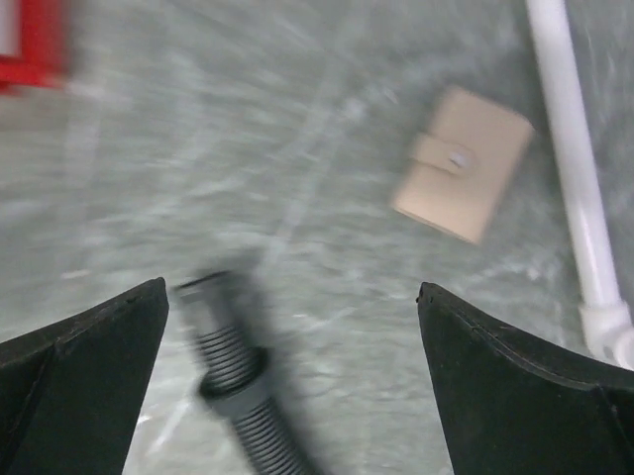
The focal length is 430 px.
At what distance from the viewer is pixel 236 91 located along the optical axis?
0.372 metres

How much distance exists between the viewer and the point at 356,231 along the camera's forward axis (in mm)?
375

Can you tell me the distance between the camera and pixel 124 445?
11.3cm

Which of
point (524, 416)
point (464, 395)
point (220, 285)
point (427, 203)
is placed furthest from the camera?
point (427, 203)

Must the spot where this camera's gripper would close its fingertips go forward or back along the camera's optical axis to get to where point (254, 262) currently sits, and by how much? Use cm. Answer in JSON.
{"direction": "forward", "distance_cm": 22.9}

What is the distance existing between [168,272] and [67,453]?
0.303 m

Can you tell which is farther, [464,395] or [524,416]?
[464,395]

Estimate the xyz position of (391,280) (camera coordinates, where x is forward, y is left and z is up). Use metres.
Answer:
(0.376, -0.065, -0.037)

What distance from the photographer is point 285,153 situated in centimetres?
37.4

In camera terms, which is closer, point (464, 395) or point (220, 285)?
point (464, 395)

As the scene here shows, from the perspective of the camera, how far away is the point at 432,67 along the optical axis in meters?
0.368

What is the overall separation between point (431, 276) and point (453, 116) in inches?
5.40

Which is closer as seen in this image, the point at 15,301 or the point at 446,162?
the point at 446,162

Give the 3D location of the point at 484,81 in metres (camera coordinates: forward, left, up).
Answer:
(0.368, -0.143, 0.133)

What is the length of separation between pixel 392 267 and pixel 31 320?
1.085ft

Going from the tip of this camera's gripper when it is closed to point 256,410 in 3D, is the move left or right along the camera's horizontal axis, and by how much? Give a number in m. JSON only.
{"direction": "left", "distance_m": 0.038}

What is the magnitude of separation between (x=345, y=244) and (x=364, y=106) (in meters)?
0.121

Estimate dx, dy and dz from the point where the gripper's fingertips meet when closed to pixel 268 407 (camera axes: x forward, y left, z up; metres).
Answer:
(0.191, 0.029, -0.117)

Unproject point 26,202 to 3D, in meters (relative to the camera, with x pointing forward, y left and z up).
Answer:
(0.380, 0.263, 0.032)

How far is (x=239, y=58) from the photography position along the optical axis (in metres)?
0.371

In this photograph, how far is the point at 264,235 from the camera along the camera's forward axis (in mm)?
377

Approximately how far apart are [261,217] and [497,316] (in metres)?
0.223

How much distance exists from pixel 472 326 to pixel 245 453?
0.298 metres

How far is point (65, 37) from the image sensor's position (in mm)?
372

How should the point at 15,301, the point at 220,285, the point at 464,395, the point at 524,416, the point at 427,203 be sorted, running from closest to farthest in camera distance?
1. the point at 524,416
2. the point at 464,395
3. the point at 220,285
4. the point at 427,203
5. the point at 15,301

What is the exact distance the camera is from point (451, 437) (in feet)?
0.372

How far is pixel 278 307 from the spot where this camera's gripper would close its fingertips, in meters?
0.235
